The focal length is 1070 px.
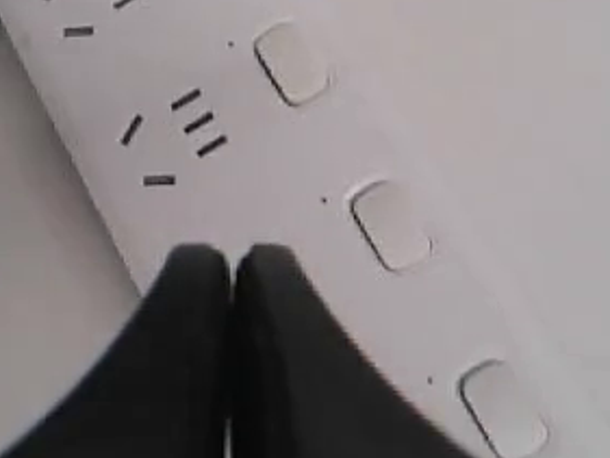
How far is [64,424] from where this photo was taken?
80 mm

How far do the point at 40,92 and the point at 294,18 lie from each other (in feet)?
0.202

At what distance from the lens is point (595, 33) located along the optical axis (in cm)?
26.6

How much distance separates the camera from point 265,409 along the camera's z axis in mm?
86

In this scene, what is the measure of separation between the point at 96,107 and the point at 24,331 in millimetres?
62

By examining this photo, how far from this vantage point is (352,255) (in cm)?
23.0

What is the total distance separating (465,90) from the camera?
0.267 meters

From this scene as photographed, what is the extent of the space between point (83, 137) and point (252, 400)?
157mm

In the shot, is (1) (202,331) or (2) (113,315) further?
(2) (113,315)

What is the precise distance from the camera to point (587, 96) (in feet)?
0.867

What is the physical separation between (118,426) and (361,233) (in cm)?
15.4

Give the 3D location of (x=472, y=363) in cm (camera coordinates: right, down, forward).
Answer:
(3.4, 2.7, 22.8)

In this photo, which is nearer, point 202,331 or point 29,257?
point 202,331

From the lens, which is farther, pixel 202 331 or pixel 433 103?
pixel 433 103

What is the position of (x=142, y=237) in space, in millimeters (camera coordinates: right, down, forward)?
(-36, 2, 235)

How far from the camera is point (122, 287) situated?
10.42 inches

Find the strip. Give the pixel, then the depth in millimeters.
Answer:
(176,37), 241 millimeters

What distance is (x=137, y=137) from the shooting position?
238 millimetres
